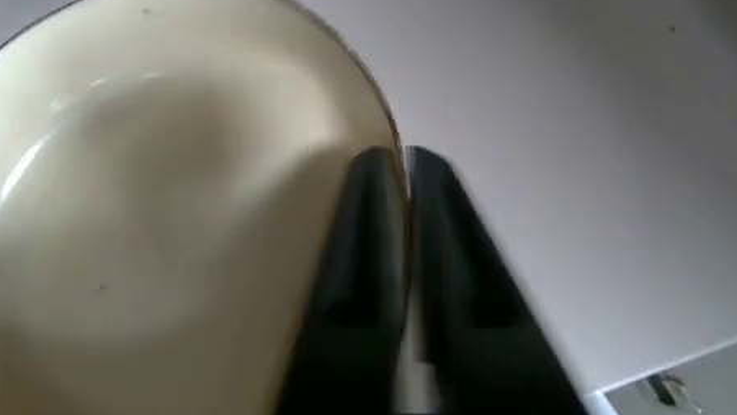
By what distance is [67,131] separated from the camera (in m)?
0.163

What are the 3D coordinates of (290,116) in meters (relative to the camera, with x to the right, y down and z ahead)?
(-0.022, -0.026, 0.151)

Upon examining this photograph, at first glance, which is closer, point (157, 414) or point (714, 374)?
point (157, 414)

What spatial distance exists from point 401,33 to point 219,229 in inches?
3.35

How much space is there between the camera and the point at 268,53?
0.151 m

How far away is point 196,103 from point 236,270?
51 millimetres

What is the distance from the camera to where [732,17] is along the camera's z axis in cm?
16.2

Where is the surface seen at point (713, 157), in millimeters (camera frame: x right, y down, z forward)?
(97, -14, 152)

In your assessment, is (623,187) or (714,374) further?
(714,374)

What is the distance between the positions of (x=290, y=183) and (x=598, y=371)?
9.5cm

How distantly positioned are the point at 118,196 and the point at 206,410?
6.7cm

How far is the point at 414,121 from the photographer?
0.164m

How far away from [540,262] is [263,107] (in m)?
0.089

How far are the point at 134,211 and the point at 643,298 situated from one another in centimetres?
14.4

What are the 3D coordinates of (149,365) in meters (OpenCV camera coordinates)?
(-0.060, 0.043, 0.150)

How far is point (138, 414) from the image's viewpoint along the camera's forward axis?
0.145m

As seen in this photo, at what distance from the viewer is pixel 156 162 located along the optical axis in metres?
0.160

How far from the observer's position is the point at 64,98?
161 millimetres

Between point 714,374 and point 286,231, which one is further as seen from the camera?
point 714,374

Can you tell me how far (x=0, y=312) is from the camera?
152 mm

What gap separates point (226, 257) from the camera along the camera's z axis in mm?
153
